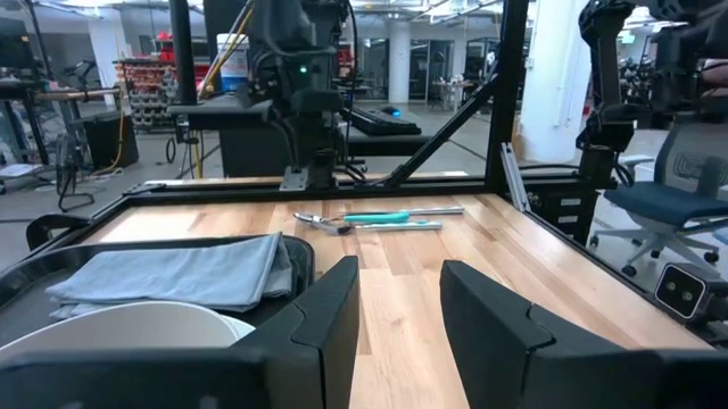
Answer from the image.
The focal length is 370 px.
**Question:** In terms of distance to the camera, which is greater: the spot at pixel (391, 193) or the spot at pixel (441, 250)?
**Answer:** The spot at pixel (391, 193)

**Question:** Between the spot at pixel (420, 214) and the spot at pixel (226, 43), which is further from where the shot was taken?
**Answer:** The spot at pixel (226, 43)

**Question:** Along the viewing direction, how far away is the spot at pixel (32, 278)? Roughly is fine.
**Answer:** About 429 mm

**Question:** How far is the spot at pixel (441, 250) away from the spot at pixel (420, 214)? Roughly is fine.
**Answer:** About 128 mm

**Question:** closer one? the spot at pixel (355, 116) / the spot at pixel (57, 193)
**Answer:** The spot at pixel (355, 116)

